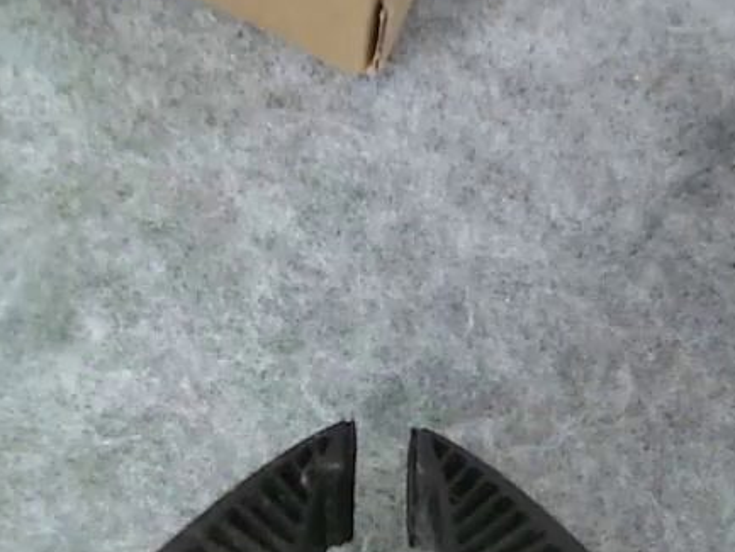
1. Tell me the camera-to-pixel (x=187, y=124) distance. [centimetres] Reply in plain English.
The distance from the camera to pixel (x=187, y=124) is 16.2 centimetres.
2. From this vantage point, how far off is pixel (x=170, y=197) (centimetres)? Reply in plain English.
Pixel (x=170, y=197) appears at a camera distance of 16.0 centimetres.
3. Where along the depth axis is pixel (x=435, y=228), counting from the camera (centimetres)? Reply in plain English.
Seen from the camera, pixel (x=435, y=228) lies at a depth of 15.9 centimetres.
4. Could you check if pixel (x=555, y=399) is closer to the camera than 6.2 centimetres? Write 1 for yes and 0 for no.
0
